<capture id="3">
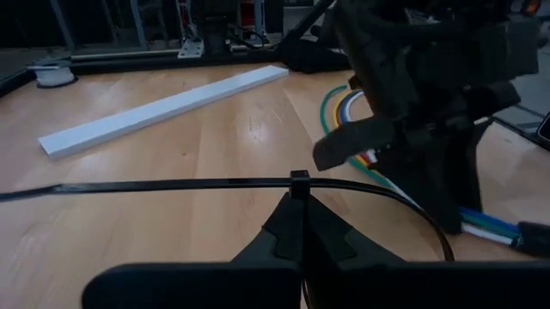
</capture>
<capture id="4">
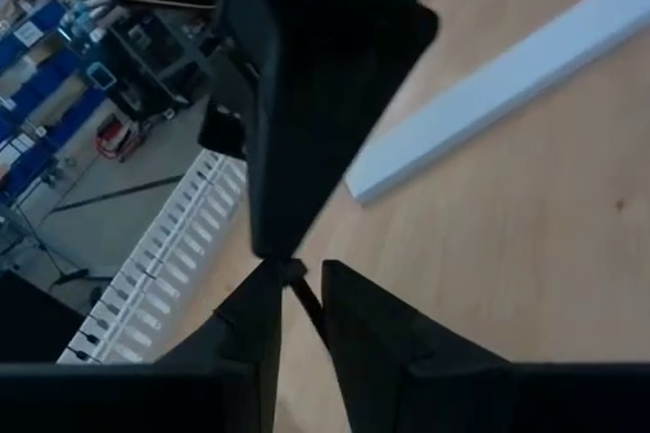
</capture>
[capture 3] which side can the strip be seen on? Left.
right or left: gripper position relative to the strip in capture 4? Left.
